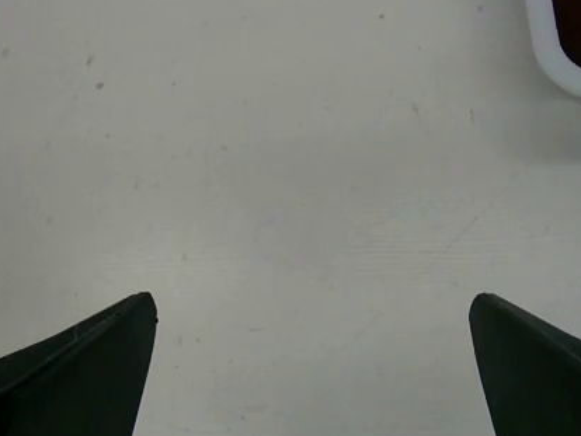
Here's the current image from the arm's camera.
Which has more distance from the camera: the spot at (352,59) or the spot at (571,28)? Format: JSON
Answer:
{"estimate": "spot at (352,59)"}
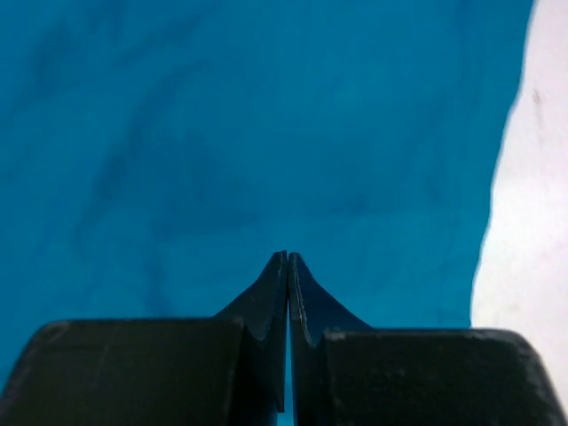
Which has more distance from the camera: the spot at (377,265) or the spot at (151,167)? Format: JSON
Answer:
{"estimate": "spot at (377,265)"}
